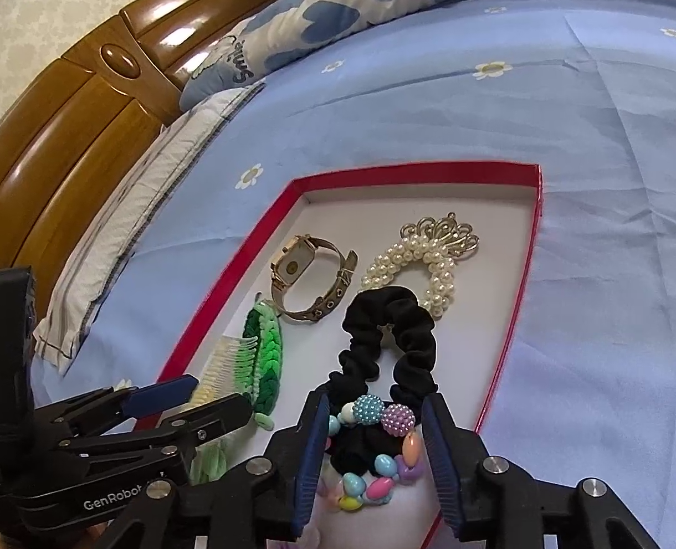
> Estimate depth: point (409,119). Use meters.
0.31 m
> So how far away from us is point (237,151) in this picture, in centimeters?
52 cm
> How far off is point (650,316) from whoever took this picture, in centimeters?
11 cm
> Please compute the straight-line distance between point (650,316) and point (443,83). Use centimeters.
32 cm
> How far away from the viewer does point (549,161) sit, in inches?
8 in
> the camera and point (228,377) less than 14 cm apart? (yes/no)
no
